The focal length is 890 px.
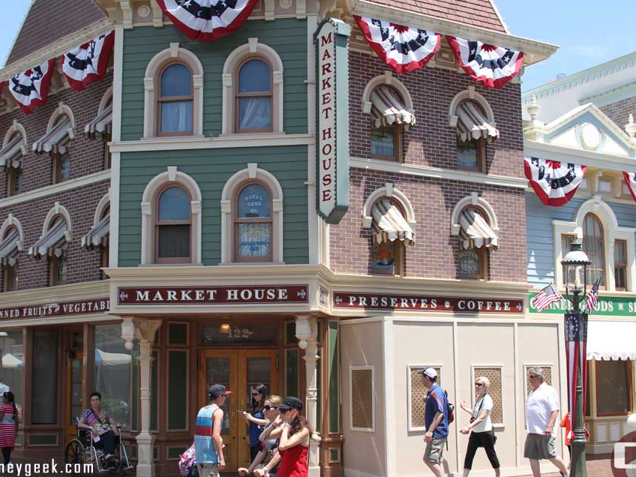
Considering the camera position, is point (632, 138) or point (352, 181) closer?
point (352, 181)

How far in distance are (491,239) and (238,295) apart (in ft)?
20.2

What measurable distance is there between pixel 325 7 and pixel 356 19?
115cm

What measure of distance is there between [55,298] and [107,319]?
6.32 feet

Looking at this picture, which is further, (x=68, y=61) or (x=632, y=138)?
(x=632, y=138)

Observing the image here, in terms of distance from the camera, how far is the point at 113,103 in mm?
16741

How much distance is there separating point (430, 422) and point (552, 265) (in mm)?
9294

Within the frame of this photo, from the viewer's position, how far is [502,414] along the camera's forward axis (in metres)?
16.7

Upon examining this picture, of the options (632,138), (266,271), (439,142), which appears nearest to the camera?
(266,271)

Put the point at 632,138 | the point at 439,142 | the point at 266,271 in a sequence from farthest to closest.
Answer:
1. the point at 632,138
2. the point at 439,142
3. the point at 266,271

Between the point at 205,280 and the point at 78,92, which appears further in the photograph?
the point at 78,92

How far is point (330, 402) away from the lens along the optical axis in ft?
55.5

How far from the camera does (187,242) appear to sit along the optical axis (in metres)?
16.4

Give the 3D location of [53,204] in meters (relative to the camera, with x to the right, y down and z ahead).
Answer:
(-6.06, -0.78, 20.32)

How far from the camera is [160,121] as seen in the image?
16802mm

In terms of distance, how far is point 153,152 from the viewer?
16.5m

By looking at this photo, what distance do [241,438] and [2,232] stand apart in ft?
27.5

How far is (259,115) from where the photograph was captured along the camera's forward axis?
54.6 feet

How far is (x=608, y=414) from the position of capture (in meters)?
22.1

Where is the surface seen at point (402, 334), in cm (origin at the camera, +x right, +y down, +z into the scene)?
(152, 172, 1602)

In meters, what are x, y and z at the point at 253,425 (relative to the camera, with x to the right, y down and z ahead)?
(-1.02, 2.96, 14.07)

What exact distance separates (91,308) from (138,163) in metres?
4.02

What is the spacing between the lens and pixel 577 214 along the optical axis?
22198 mm
